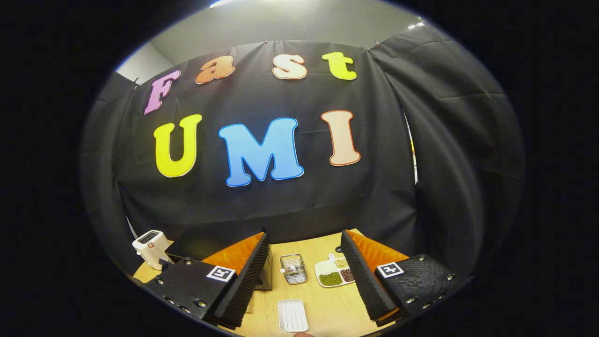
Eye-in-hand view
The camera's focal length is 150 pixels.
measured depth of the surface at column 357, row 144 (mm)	698
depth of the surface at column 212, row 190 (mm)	595
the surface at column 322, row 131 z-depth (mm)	670
